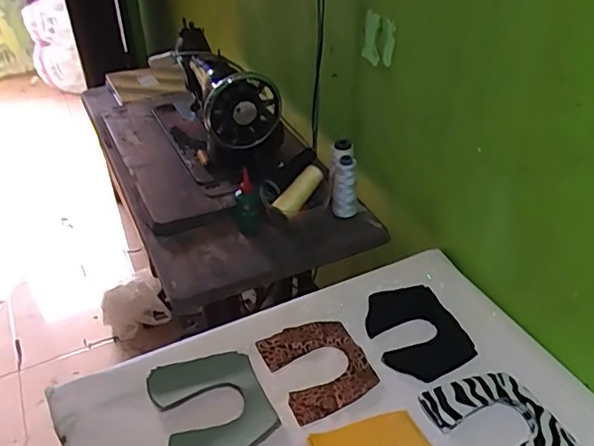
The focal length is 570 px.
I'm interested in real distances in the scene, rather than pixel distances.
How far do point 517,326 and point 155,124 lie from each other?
36.93 inches

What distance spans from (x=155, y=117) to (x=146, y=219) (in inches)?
15.14

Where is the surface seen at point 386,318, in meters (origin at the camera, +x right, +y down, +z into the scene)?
(0.128, 0.136, 0.818)

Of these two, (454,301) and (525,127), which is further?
(454,301)

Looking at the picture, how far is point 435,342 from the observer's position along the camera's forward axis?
0.786m

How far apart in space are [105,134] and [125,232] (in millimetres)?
1178

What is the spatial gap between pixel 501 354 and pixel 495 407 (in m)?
0.092

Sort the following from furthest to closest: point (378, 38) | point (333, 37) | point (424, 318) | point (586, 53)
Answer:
point (333, 37)
point (378, 38)
point (424, 318)
point (586, 53)

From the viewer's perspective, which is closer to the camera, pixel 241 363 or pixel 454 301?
pixel 241 363

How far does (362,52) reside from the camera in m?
1.001

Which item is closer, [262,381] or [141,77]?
[262,381]

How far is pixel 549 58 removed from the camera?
672 mm

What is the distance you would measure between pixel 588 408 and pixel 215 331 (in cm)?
49.3

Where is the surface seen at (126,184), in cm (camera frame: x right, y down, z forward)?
(-35.1, -7.9, 117.5)

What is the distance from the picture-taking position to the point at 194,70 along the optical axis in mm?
1219

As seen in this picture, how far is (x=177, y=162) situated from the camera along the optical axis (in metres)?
1.237

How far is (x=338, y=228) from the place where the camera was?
101.3 centimetres

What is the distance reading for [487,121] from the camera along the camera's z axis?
2.608 ft

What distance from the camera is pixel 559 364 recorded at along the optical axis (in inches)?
30.04

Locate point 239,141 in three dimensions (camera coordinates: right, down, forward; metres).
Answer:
(-0.106, -0.152, 1.063)

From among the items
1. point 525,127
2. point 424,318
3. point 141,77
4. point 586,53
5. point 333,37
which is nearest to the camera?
point 586,53

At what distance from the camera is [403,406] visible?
0.702 m

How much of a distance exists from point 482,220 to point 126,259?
5.892ft
